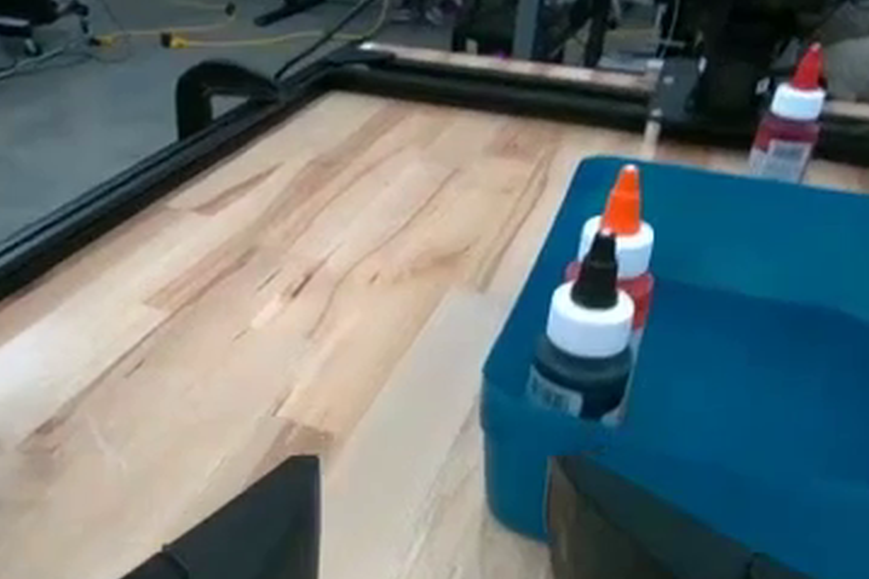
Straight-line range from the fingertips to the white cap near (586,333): 16.2 cm.
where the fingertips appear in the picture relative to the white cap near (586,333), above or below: Below.
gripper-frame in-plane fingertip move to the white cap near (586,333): Right by 6.1 cm; down by 2.5 cm.
